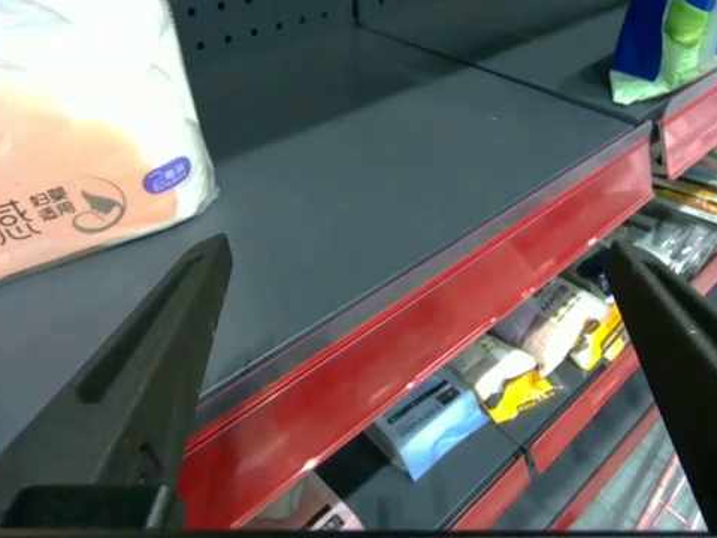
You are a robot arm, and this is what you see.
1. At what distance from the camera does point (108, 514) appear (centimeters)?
Around 6.2 cm
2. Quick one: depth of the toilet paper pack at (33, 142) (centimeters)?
Around 19.7 cm
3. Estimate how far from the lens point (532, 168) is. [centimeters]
Around 26.9 cm
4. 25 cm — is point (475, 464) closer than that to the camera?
No
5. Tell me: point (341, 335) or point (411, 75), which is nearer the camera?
Point (341, 335)
